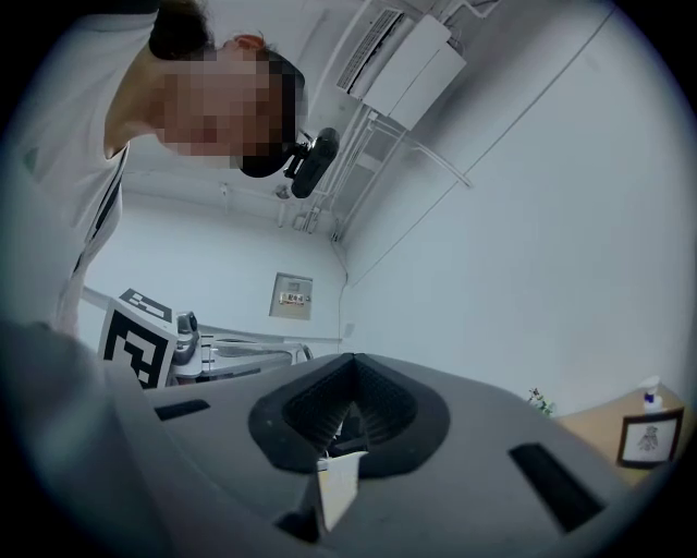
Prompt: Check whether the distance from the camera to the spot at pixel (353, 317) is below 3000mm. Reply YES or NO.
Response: YES

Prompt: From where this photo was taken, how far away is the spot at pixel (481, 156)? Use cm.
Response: approx. 74.7cm

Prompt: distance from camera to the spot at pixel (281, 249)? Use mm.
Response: approx. 2104mm

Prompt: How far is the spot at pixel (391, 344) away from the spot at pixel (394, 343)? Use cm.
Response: approx. 3.7cm

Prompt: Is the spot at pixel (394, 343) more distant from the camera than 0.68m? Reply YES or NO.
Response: YES

